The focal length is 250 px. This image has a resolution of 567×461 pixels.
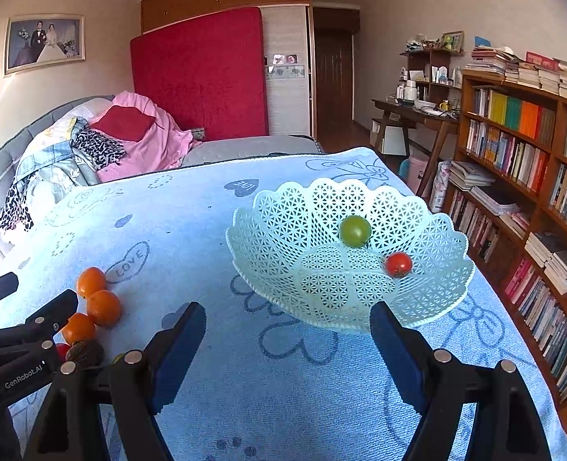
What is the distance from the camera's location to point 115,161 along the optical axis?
1108 mm

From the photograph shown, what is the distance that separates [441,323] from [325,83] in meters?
5.505

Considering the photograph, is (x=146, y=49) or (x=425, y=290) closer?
(x=425, y=290)

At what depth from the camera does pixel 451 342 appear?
0.535ft

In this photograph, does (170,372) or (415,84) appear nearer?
(170,372)

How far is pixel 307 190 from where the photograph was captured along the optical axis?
29.5 cm

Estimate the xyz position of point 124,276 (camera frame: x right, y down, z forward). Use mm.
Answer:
(-192, 54, 256)

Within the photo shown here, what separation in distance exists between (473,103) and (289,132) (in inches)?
96.48

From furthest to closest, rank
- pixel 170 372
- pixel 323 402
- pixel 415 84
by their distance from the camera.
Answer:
pixel 415 84 > pixel 323 402 > pixel 170 372

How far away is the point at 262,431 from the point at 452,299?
0.158 meters

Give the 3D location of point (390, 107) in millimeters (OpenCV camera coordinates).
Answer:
(970, -1127, 1958)

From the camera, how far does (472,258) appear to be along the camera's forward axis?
1.252 meters

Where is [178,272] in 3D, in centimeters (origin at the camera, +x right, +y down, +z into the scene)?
(-11.8, 4.6, 26.1)

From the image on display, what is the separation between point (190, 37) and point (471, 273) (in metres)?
3.502

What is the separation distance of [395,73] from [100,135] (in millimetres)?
3304

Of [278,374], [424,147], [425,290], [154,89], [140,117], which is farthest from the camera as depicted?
[154,89]

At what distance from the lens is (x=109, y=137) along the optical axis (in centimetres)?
129.4

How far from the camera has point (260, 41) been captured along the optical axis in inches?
92.52

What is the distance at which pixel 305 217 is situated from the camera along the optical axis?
0.953 ft

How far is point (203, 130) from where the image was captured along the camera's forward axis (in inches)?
110.99

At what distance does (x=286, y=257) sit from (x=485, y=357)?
0.714 ft

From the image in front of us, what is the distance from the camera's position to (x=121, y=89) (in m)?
2.317

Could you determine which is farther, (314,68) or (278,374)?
(314,68)
